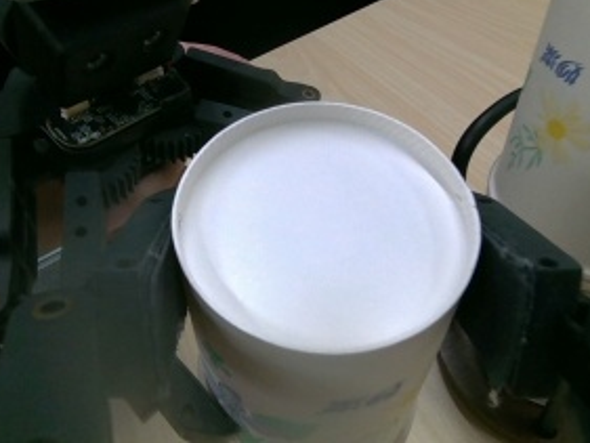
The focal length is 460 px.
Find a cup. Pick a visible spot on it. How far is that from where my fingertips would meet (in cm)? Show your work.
Where the fingertips would meet: at (312, 217), depth ~ 11.2 cm
Cup: at (328, 227), depth ~ 8.1 cm
Forward = object depth - fingertip depth = 8.1 - 11.2 = -3.1 cm
Right of the fingertips ~ 0.0 cm
Down from the fingertips ~ 0.0 cm
Distance = sqrt(forward**2 + right**2 + down**2) = sqrt((-3.1)**2 + 0.0**2 + 0.0**2) = 3.1 cm
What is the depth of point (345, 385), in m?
0.07
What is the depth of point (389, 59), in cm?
43.4
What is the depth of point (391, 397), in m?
0.08
